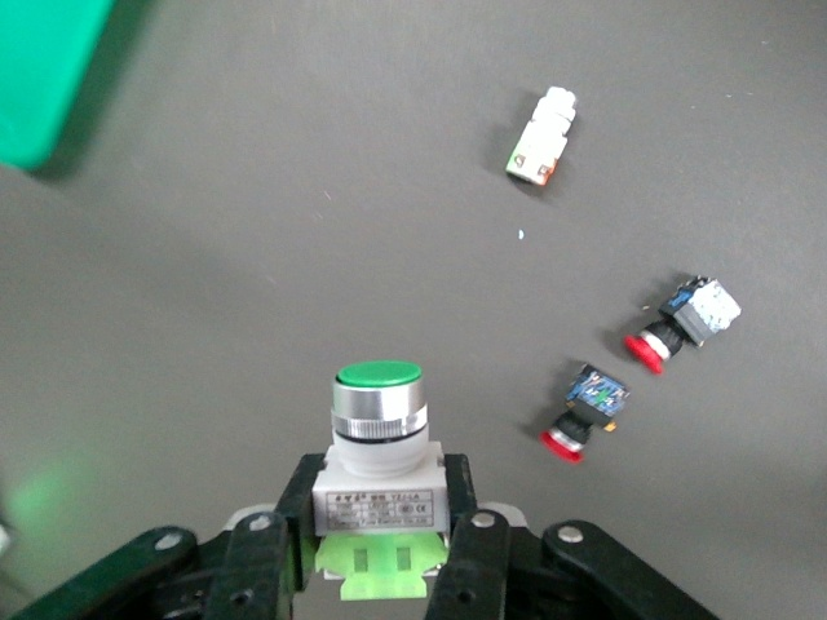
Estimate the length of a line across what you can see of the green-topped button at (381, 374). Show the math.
Physical size: about 2.4 cm
Edge pixels: (337, 374), (420, 374)
Size in the image = 420 - 337 = 83 px
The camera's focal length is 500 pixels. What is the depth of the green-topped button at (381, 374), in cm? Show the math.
Depth = focal length * physical size / size in the image = 500 * 2.4 / 83 = 14.5 cm
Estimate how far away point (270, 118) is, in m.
0.393
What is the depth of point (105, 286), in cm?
43.9
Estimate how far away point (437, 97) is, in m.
0.378
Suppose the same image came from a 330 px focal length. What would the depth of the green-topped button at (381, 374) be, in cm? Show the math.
Depth = focal length * physical size / size in the image = 330 * 2.4 / 83 = 9.5 cm
